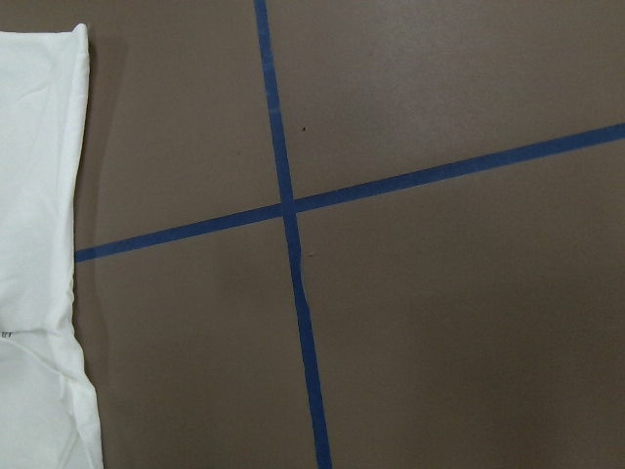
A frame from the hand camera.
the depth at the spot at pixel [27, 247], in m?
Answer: 0.372 m
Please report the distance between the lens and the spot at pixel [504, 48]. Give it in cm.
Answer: 31.1 cm
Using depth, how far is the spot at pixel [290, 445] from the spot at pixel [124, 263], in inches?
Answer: 7.4 in
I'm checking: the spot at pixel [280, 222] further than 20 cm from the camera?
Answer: Yes
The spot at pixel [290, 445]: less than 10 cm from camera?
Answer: No
